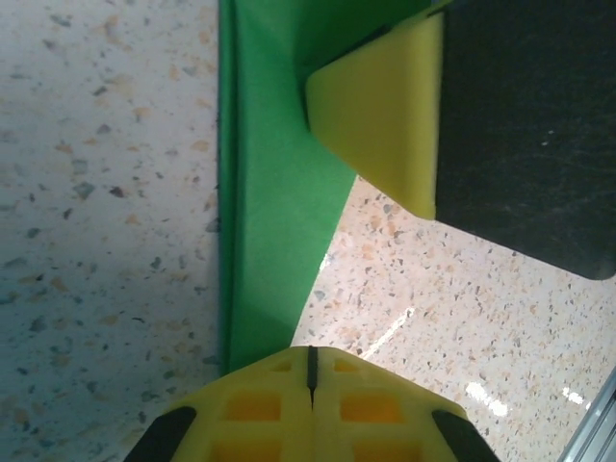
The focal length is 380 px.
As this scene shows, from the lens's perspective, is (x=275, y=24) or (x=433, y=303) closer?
(x=275, y=24)

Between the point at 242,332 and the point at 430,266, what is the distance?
69mm

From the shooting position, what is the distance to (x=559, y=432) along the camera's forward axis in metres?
0.209

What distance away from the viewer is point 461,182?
66 mm

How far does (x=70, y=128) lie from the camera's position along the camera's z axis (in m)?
0.068

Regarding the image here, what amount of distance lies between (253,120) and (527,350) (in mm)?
167

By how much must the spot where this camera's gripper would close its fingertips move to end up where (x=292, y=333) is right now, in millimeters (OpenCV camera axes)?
(-5, -7, 7)

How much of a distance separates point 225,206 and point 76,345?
4.1 cm

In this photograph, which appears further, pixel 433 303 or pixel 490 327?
pixel 490 327

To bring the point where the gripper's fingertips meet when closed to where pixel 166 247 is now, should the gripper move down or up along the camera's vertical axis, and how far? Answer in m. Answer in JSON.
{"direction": "up", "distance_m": 0.031}

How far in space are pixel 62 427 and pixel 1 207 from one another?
45mm

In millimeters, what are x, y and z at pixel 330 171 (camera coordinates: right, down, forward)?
(6, -15, 98)

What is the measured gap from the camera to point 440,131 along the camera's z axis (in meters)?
0.063

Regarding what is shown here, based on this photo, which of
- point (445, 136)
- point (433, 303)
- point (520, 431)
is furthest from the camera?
point (520, 431)

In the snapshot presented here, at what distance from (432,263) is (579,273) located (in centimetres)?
6.1

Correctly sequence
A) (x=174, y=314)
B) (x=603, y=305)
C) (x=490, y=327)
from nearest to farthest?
(x=174, y=314) < (x=490, y=327) < (x=603, y=305)

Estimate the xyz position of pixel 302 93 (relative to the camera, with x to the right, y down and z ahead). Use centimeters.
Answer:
(-0.1, -3.3, 9.0)

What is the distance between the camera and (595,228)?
0.061 m

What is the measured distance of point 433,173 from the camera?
0.067 meters

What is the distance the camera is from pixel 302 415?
0.062 meters

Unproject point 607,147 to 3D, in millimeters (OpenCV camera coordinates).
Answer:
(44, -12, 55)

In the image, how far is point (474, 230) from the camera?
0.229 feet

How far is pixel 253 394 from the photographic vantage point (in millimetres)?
70

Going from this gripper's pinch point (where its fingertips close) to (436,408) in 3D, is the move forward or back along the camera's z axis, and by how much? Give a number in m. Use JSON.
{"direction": "back", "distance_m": 0.030}

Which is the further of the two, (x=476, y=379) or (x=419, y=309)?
(x=476, y=379)

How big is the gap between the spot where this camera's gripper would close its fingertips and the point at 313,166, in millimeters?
51

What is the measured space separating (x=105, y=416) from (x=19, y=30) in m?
0.075
